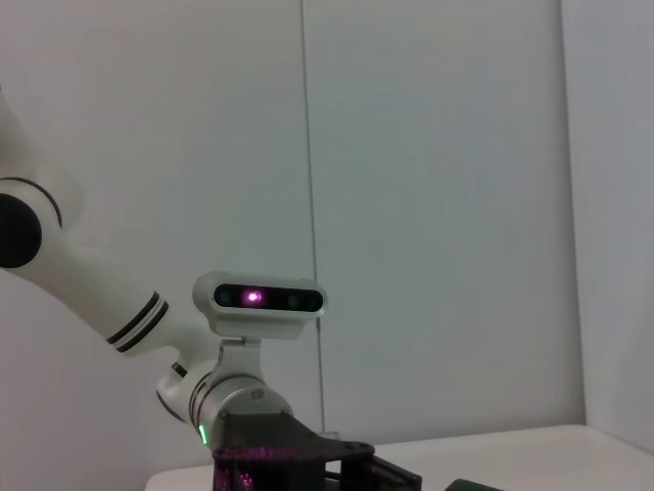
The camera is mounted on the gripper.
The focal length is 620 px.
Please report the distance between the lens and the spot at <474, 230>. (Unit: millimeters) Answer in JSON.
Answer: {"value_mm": 879}
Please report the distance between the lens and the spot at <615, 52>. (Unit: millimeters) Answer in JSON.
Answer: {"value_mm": 812}
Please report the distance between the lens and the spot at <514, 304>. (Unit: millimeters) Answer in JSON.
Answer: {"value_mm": 895}
